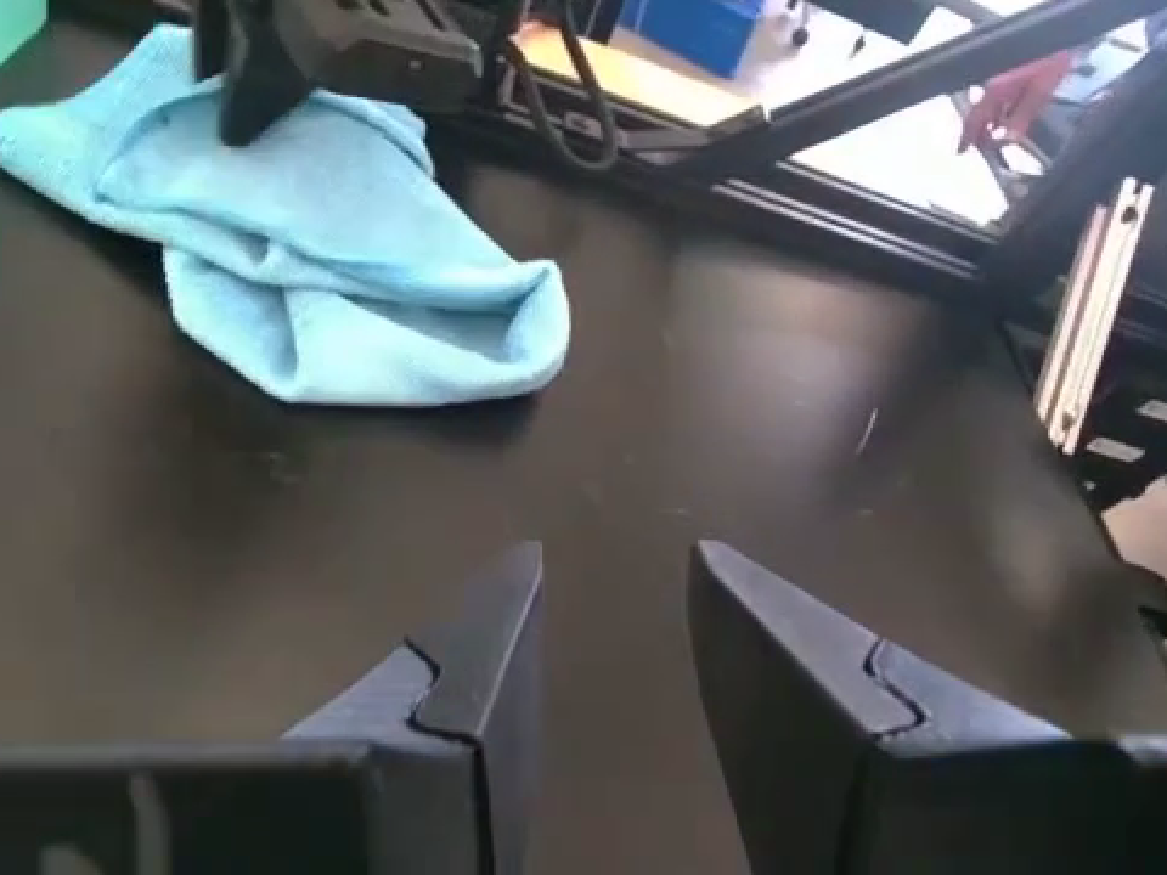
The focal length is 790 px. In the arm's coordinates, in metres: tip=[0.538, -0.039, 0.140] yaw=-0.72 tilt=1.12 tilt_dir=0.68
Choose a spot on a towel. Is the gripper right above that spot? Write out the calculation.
Towel: at (324, 244)
Spot straight below the gripper: (414, 851)
Gap right in the picture ~ -0.066 m
Gap up in the picture ~ 0.198 m
Picture right, in the arm's axes = (cos(yaw), sin(yaw)) = (cos(-0.72), sin(-0.72)) = (0.752, -0.659)
Picture up, in the arm's axes = (-sin(yaw), cos(yaw)) = (0.659, 0.752)
Move = gap right * picture right + gap up * picture up = -0.066 * (0.752, -0.659) + 0.198 * (0.659, 0.752) = (0.081, 0.192) m
New position = tip + move = (0.538, -0.039) + (0.081, 0.192) = (0.619, 0.153) m
Distance to move = sqrt(0.081**2 + 0.192**2) = 0.208 m
Lined up (within 0.02 m)? 0.208 >= 0.02, so no
